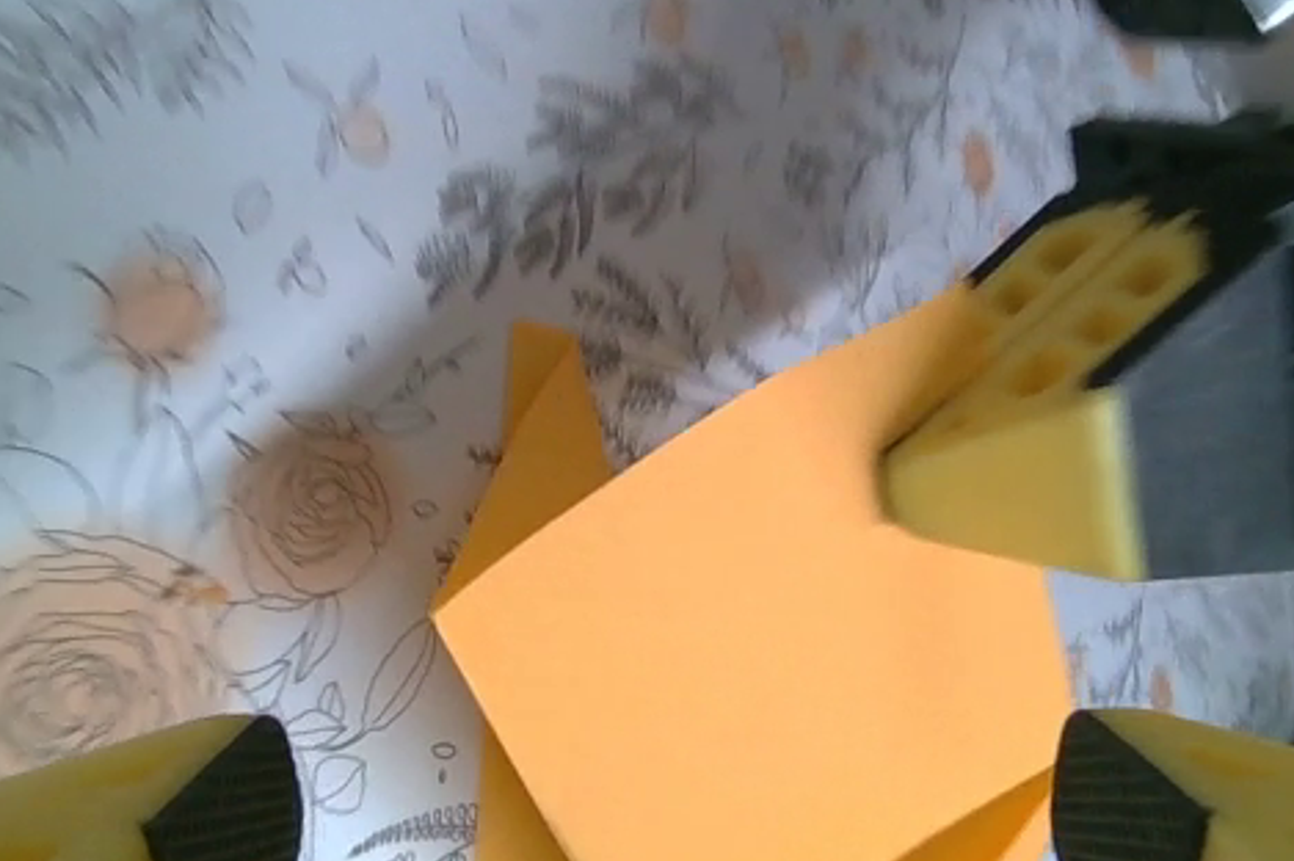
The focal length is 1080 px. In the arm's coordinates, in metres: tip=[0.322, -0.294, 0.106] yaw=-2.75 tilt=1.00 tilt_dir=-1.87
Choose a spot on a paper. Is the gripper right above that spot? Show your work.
Paper: at (729, 702)
Spot straight below the gripper: (239, 719)
Offset right in the picture: about 0.061 m
Offset up in the picture: about 0.001 m
Picture right, in the arm's axes = (cos(yaw), sin(yaw)) = (cos(-2.75), sin(-2.75)) = (-0.924, -0.382)
Picture up, in the arm's axes = (-sin(yaw), cos(yaw)) = (0.382, -0.924)
Move = offset right * picture right + offset up * picture up = 0.061 * (-0.924, -0.382) + 0.001 * (0.382, -0.924) = (-0.056, -0.024) m
Goal = tip + move = (0.322, -0.294) + (-0.056, -0.024) = (0.266, -0.318) m
Length of the move = sqrt((-0.056)^2 + (-0.024)^2) = 0.061 m
Lined up (within 0.02 m)? 0.061 >= 0.02, so no
